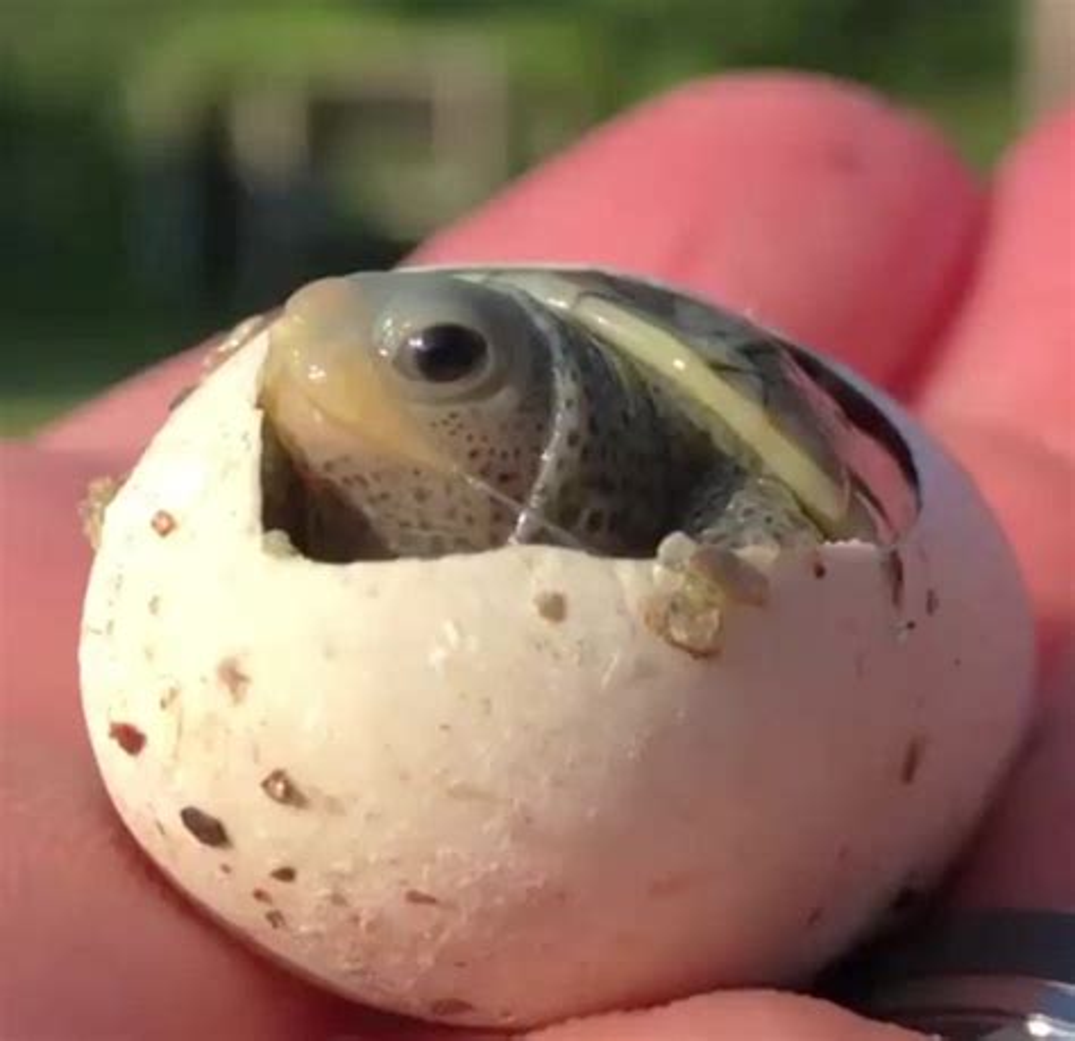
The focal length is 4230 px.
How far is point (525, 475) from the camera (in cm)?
13.8
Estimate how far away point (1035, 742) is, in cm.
16.0
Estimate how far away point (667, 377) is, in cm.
14.4
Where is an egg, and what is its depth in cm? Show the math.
Pixel: (543, 733)
Endpoints: (87, 706), (1012, 754)
Size in the image = sqrt((1012 - 87)**2 + (754 - 706)**2) = 926 px
Actual size ~ 3.0 cm
Distance = focal length * actual size / size in the image = 4230 * 3.0 / 926 = 13.7 cm
